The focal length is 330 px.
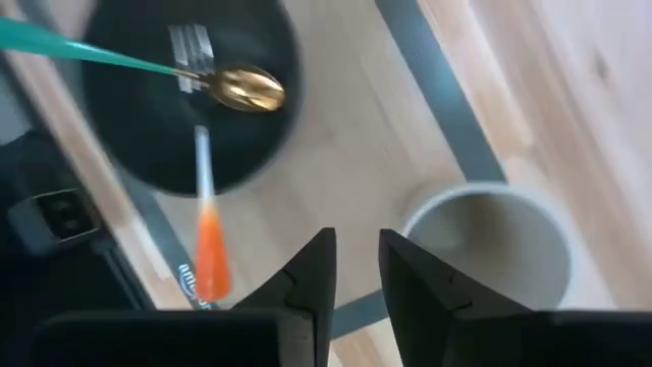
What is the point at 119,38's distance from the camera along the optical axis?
216mm

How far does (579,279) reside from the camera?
251 mm

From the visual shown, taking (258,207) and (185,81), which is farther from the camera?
(258,207)

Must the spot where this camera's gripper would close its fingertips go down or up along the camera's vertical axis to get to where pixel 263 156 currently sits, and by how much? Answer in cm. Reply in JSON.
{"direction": "up", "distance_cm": 3.7}

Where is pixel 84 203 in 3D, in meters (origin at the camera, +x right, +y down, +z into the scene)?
(-0.221, 0.016, 0.296)

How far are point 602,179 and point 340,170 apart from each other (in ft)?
0.631

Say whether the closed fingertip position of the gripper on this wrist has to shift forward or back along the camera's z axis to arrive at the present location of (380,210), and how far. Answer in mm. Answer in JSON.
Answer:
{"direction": "forward", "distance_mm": 158}

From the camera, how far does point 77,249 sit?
0.318 m

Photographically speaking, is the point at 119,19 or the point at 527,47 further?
the point at 527,47

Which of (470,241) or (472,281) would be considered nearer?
(472,281)

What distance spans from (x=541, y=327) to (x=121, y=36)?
26.7cm

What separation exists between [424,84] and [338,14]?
84 mm

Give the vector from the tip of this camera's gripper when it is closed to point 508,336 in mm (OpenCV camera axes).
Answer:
(13, 1, -67)

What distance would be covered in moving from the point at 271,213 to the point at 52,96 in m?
0.230

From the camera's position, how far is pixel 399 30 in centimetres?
24.5

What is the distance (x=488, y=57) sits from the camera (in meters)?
0.238

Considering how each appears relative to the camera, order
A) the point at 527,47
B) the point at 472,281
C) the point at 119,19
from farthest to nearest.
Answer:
the point at 527,47 → the point at 119,19 → the point at 472,281

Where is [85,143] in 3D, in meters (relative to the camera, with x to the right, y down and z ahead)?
(-0.223, -0.039, 0.300)

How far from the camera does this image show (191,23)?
0.239 m

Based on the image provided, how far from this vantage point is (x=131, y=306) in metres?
0.318

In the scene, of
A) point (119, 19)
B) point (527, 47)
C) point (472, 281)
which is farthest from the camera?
point (527, 47)

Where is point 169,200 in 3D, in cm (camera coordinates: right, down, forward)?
(-14.2, 1.3, 29.5)

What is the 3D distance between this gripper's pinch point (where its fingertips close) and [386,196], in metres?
0.160

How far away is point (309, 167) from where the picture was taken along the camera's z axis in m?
0.271

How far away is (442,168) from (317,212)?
10.6 centimetres

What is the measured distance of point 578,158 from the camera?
239 millimetres

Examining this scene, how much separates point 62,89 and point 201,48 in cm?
15.4
